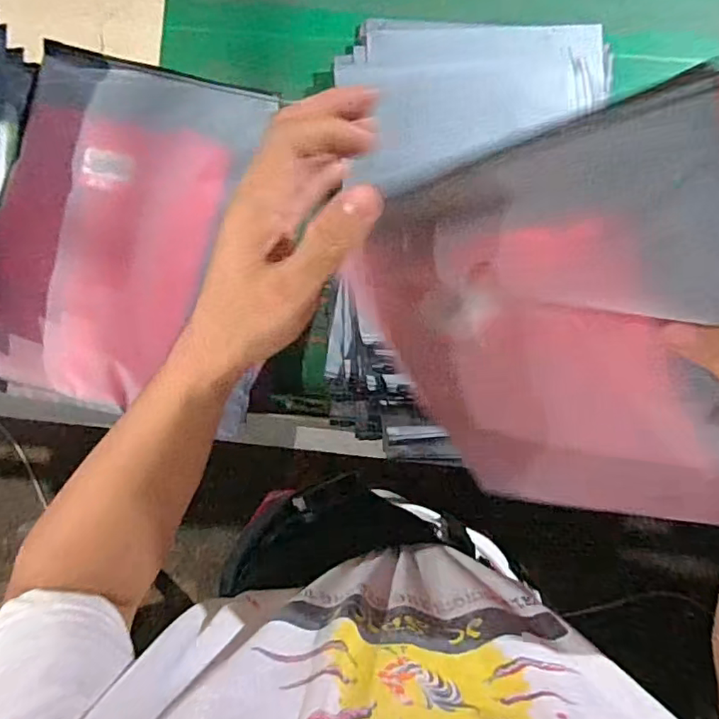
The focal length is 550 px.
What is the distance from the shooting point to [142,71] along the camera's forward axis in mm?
552

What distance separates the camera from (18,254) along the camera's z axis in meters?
0.526

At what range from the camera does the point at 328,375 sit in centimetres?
52.7

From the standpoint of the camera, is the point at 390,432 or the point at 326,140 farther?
the point at 390,432

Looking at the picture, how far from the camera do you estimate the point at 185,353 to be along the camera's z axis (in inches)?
11.43

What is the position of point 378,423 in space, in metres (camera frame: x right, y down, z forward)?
(0.016, 0.064, 0.541)

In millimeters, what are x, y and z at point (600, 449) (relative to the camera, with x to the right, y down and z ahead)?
(160, 62, 381)

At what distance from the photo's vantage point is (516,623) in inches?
15.26

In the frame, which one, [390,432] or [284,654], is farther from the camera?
[390,432]

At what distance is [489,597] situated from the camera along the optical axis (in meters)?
0.420

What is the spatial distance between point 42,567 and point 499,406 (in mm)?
327

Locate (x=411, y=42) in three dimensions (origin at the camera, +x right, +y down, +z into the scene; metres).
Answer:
(0.054, -0.350, 0.626)

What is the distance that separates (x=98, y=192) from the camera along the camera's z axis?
1.738 feet

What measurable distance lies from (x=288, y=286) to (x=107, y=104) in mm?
431

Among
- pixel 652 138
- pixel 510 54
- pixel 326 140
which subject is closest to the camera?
pixel 652 138

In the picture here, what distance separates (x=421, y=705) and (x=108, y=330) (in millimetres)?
412

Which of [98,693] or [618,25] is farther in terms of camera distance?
[618,25]

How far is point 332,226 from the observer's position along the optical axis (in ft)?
0.804

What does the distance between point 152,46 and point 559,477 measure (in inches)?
25.53

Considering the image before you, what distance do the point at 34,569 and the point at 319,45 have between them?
0.616 m

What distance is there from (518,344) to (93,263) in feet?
1.327

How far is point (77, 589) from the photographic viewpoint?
13.19 inches

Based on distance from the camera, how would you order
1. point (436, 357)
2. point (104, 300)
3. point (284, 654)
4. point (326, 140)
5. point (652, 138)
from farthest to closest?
point (104, 300) > point (436, 357) > point (284, 654) > point (326, 140) > point (652, 138)
